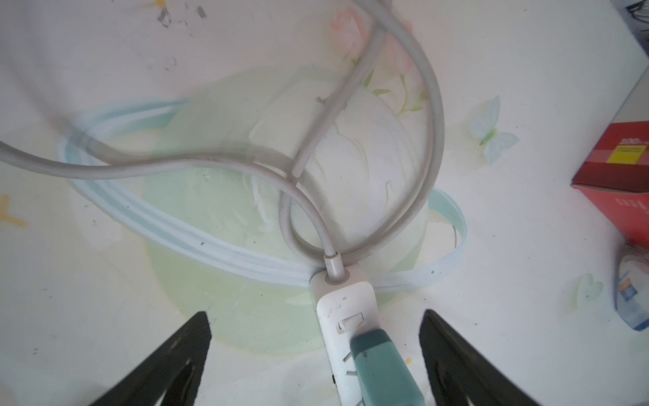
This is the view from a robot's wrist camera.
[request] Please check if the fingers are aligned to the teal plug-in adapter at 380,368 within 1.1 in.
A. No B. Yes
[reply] A
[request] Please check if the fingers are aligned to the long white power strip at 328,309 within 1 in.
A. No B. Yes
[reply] A
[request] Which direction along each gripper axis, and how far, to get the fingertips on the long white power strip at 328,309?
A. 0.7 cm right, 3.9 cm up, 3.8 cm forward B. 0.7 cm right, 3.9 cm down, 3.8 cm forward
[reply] B
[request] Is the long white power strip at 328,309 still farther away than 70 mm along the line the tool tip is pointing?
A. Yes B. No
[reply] B
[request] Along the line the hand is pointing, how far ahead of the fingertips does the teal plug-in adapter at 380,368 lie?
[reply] 1.2 cm
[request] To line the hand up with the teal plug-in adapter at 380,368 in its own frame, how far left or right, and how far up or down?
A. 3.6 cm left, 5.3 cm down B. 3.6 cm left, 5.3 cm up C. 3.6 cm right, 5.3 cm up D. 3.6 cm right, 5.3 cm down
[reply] D
